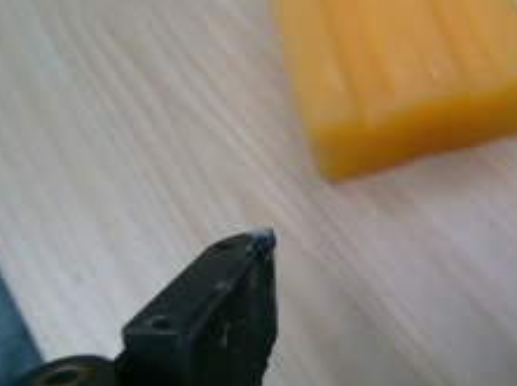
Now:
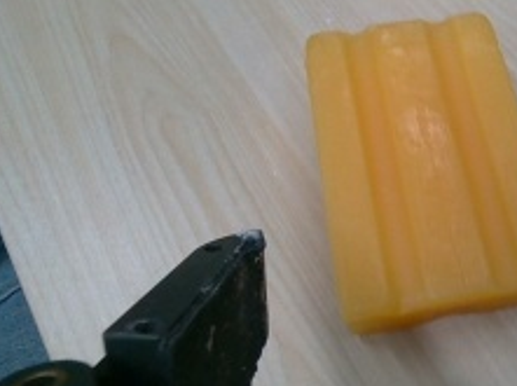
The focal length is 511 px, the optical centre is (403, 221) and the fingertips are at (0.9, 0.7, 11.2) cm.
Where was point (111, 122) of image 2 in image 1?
[49, 25]
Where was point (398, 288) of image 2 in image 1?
[361, 97]
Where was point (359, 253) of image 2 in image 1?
[314, 69]
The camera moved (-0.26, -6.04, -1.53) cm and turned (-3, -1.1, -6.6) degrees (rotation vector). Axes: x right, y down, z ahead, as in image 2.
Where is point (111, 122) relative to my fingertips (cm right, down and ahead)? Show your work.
Same point in image 1: (49, 25)
Lens distortion: small
Without the rotation = (49, 25) rotated by (3, 1.1, 6.6) degrees = (82, -43)
Disparity in y = -43 - 122 = -165 px
Pixels from centre = -43 - 221 = -264 px
Depth = (focal length * move down - pixels from centre * move ahead) / disparity = (511 * (-6.04) - (-264) * (-1.53)) / (-165) = (-3086.44 - 403.92) / (-165) = -3490.36 / (-165) = 21.2 cm
Right of the camera ~ -12.3 cm
Down from the camera ~ -4.1 cm
From the fingertips = (right, down, depth) - fingertips = (-12.3, -4.1, 21.2) - (0.9, 0.7, 11.2) = (-13.2, -4.8, 10.0) cm
If I closed now, would that point be between the fingertips? no
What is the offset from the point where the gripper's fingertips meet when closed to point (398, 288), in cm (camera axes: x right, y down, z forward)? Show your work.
Same point in image 1: (361, 97)
Lens distortion: small
Without the rotation = (361, 97) rotated by (3, 1.1, 6.6) degrees = (387, 65)
Disparity in y = 65 - 288 = -223 px
Pixels from centre = 65 - 221 = -156 px
Depth = (focal length * move down - pixels from centre * move ahead) / disparity = (511 * (-6.04) - (-156) * (-1.53)) / (-223) = (-3086.44 - 238.68) / (-223) = -3325.12 / (-223) = 14.9 cm
Right of the camera = (x - centre x) * depth / focal length = (398 - 403) * 14.9 / 511 = -0.1 cm
Down from the camera = (y - centre y) * depth / focal length = (288 - 221) * 14.9 / 511 = 2.0 cm
From the fingertips = (right, down, depth) - fingertips = (-0.1, 2.0, 14.9) - (0.9, 0.7, 11.2) = (-1.0, 1.3, 3.7) cm
If I closed now, would that point be between the fingertips? no
